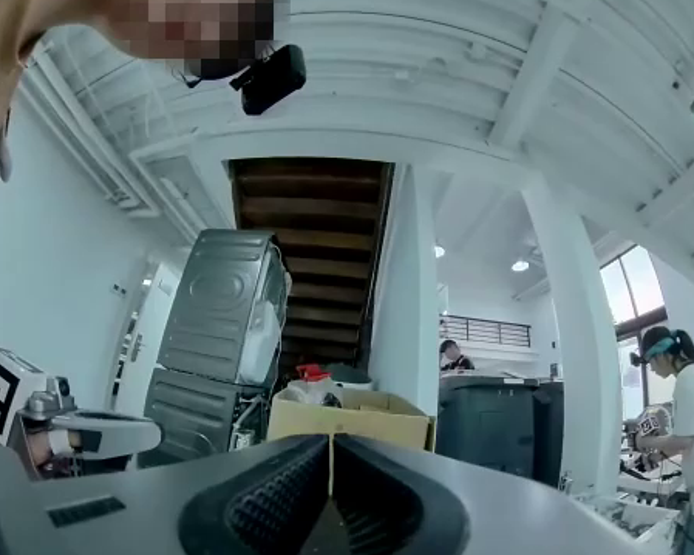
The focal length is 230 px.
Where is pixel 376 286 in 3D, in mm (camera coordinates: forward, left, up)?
(2748, -349, -106)

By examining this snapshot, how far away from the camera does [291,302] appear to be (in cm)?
260.8

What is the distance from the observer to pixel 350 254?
2.220 meters

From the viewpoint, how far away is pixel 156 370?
0.905m

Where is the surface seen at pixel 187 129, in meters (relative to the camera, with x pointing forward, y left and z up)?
(1.435, 1.161, 1.173)

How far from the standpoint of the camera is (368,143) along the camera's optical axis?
4.897 feet

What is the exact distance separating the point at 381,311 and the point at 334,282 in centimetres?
57.4

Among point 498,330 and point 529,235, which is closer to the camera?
point 529,235

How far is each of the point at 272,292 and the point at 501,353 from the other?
4.615 meters

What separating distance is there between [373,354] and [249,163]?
89.45 inches

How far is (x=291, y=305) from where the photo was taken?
2608mm

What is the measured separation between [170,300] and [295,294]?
1746 mm

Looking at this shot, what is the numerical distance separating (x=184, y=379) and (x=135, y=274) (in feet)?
6.950

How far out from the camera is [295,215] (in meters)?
2.023

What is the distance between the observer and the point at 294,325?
2704 millimetres

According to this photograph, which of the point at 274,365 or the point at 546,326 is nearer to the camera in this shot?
the point at 274,365

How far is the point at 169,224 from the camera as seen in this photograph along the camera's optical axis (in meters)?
2.274

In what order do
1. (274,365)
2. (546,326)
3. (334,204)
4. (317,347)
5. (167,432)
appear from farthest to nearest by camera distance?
(546,326), (317,347), (334,204), (274,365), (167,432)

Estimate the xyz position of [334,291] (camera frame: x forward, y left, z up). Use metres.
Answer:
(2.435, 0.130, -0.144)

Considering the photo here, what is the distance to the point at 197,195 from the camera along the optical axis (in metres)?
2.095

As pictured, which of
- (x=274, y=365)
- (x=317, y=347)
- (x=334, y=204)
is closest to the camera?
(x=274, y=365)

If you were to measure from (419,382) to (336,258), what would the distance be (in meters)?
1.586

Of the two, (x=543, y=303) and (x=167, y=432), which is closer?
(x=167, y=432)
